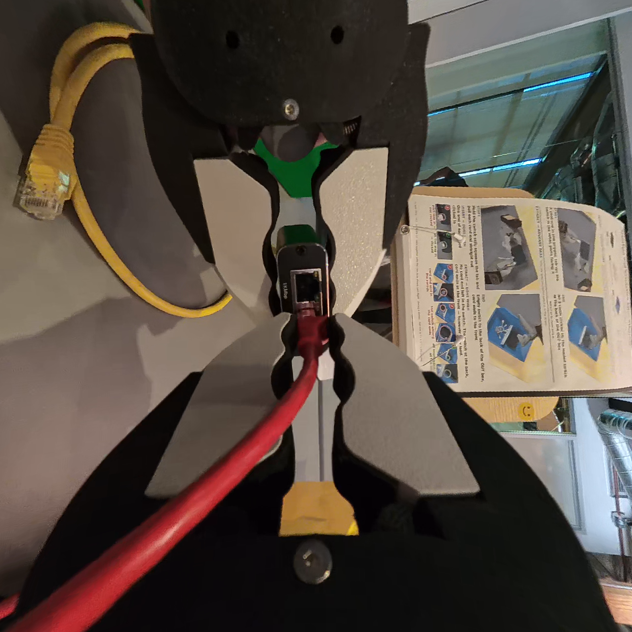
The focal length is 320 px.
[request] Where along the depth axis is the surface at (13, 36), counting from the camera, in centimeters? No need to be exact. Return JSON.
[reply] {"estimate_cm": 14}
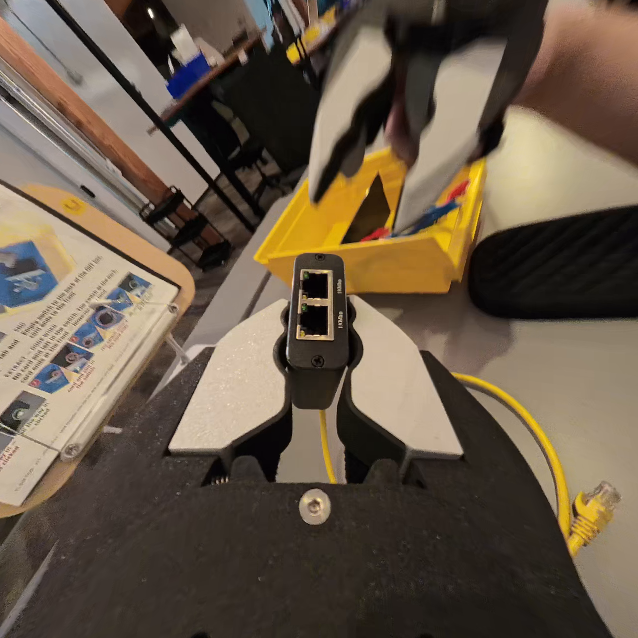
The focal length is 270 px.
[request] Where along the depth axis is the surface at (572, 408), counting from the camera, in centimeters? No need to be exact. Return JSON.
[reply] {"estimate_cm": 21}
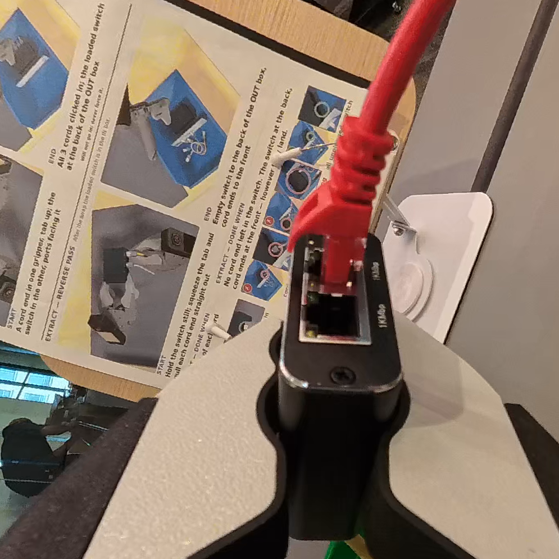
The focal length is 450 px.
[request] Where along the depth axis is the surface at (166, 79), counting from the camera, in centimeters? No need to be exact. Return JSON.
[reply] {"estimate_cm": 38}
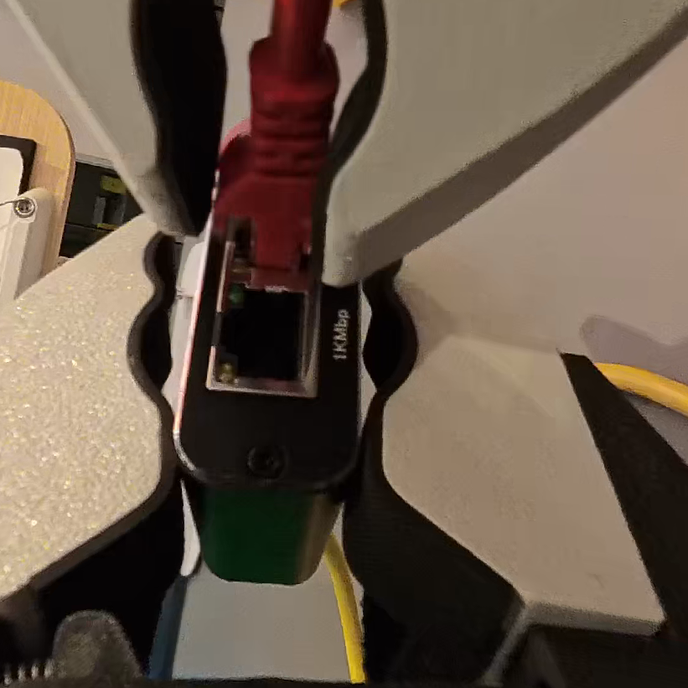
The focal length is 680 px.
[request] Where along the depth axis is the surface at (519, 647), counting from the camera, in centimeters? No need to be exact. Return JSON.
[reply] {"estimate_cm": 7}
